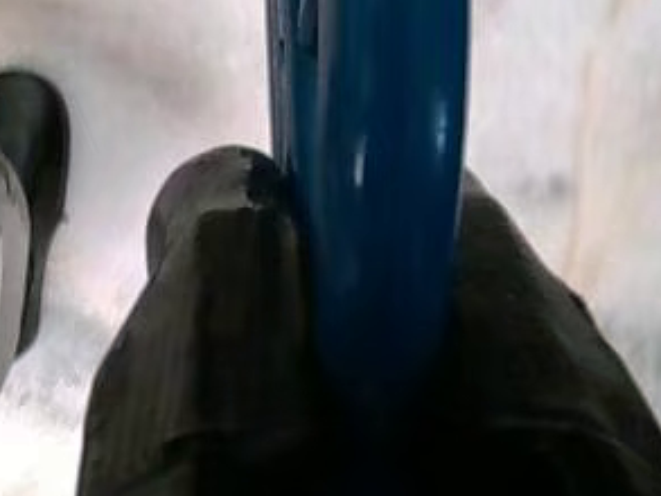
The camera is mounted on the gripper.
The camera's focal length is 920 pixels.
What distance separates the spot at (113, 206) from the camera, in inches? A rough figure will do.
23 in
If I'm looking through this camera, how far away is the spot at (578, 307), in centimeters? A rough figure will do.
8 cm
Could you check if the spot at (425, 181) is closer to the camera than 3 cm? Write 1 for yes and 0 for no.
0
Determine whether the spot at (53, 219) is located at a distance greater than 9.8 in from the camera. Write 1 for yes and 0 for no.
1
